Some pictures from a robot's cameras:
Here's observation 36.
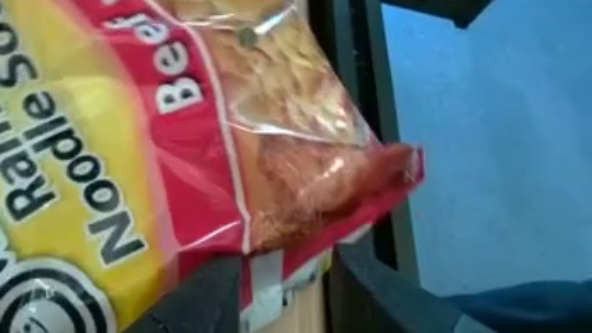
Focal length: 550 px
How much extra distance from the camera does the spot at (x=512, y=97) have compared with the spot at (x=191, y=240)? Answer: Around 53.9 in
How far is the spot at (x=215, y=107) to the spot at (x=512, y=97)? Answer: Around 58.2 in
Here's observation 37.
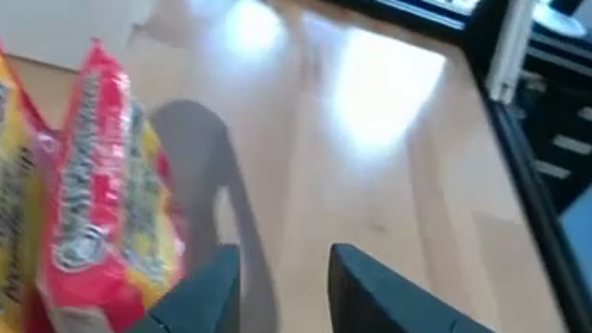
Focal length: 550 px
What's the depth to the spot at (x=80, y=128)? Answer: Around 7.4 in
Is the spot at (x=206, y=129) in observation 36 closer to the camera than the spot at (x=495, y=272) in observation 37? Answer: Yes
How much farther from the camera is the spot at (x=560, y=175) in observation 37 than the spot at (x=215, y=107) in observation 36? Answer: 25.2 in
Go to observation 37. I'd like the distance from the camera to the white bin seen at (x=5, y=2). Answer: Around 13.1 in
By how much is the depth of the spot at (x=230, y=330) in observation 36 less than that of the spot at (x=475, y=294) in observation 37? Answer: 10.8 in
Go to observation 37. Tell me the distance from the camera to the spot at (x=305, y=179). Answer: Around 14.9 in
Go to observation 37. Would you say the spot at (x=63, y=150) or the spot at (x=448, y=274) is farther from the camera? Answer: The spot at (x=448, y=274)
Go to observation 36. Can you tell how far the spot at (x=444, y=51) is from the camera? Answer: Around 57.5 in
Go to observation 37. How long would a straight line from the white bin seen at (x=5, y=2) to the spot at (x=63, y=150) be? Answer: Around 8.3 in
